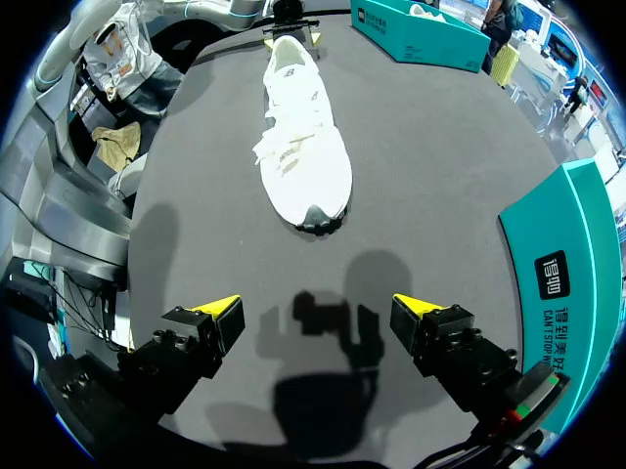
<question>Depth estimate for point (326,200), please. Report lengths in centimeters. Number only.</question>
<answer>19.1</answer>
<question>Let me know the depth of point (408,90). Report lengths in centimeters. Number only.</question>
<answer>31.2</answer>
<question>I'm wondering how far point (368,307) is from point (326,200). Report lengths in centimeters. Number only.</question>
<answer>11.9</answer>
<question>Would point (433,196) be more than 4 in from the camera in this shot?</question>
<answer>Yep.</answer>
